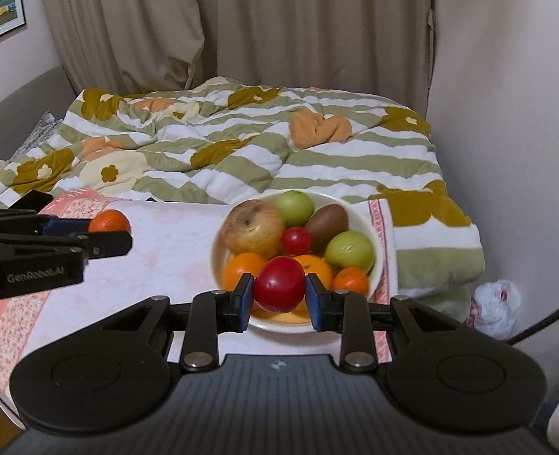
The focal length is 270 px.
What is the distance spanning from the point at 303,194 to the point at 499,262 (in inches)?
25.62

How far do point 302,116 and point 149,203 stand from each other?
0.638 meters

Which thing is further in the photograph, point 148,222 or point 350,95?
point 350,95

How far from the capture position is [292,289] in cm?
13.4

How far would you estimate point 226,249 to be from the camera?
0.334 meters

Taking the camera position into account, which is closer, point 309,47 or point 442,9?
point 442,9

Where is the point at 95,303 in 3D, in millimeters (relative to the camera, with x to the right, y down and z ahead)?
(-248, 105, 301)

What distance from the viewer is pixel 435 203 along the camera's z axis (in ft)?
1.629

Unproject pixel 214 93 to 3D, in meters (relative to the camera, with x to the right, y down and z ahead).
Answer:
(-0.297, -0.613, 1.133)

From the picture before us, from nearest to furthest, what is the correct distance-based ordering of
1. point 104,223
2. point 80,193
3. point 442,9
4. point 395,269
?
point 104,223, point 395,269, point 80,193, point 442,9

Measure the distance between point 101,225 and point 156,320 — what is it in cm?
14.1

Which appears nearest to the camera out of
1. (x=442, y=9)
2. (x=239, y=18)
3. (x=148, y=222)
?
(x=148, y=222)

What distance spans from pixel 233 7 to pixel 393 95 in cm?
92.9

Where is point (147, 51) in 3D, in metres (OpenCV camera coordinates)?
(-0.695, -0.913, 1.100)

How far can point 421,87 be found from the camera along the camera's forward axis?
1.064 meters

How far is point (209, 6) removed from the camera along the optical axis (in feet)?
3.211

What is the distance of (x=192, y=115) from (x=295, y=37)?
0.641 metres

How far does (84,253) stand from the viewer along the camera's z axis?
116 millimetres

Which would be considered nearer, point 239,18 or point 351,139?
point 351,139

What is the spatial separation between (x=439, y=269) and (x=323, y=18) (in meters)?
1.187

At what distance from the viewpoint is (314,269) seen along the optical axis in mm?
265

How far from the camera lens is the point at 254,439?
36 mm

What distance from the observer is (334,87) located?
128.2 cm
